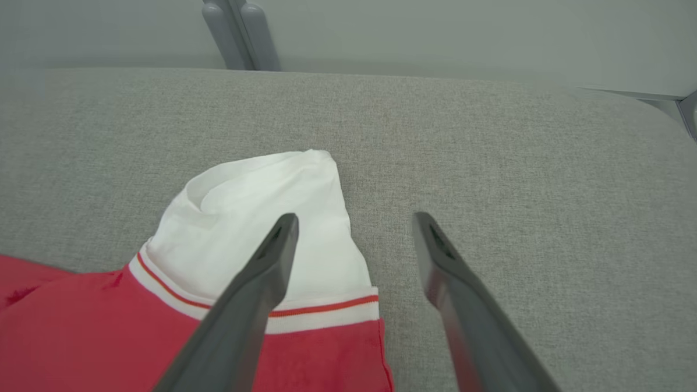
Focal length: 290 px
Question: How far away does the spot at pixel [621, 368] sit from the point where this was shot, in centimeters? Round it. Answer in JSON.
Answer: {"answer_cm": 17}

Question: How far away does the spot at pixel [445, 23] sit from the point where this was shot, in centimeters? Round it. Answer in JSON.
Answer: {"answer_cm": 49}

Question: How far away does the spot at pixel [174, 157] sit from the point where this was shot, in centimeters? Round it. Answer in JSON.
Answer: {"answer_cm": 22}

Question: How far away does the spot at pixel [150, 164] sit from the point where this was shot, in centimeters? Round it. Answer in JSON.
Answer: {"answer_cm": 21}

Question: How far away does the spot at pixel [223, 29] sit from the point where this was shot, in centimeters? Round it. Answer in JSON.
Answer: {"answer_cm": 51}

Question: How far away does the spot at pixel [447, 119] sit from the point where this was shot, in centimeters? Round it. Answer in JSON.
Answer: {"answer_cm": 24}

